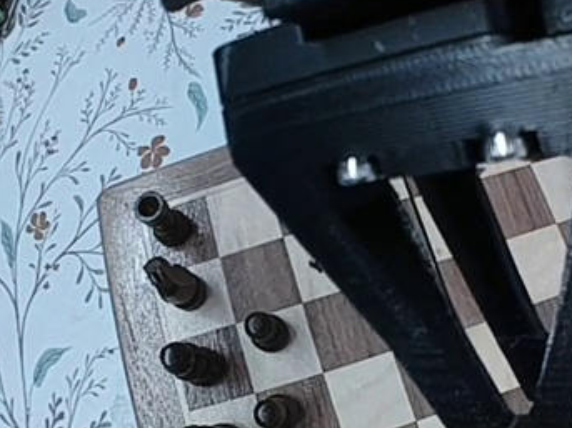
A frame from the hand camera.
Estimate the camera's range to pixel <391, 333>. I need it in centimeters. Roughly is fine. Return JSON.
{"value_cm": 9}
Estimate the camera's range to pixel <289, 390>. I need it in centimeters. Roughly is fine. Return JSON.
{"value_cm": 22}
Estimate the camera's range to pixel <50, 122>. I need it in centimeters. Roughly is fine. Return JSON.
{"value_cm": 32}
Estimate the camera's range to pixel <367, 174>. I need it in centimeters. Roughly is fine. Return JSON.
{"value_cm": 8}
